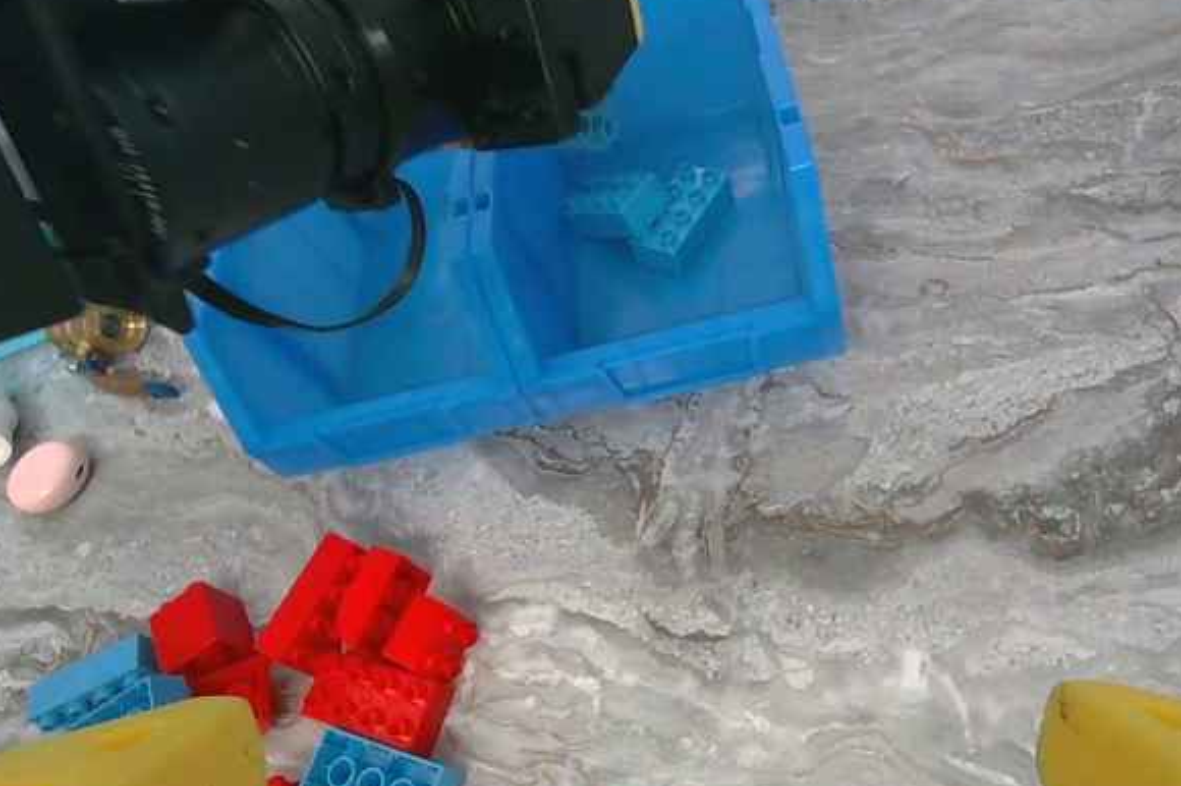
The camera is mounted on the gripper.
Q1. Is the width of the red lego at pixel (361, 695) smaller than 2 inches?
A1. Yes.

Q2. Should the red lego at pixel (361, 695) go left or right if it is to be horizontally centred in this photo?
A2. Right.

Q3. In the image, to move the small red plastic brick at pixel (202, 630) to the light blue lego at pixel (365, 782), is the direction down or up?
A3. Down.

